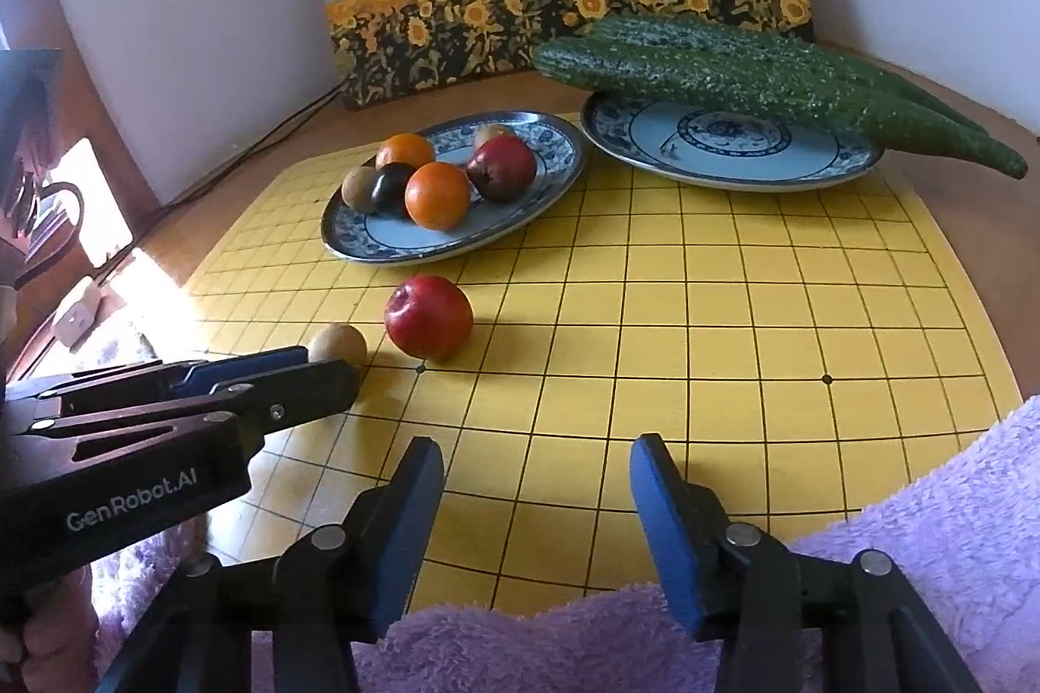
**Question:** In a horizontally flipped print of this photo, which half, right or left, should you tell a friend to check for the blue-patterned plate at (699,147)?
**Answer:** left

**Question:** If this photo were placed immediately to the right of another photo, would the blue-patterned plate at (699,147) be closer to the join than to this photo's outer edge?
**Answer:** no

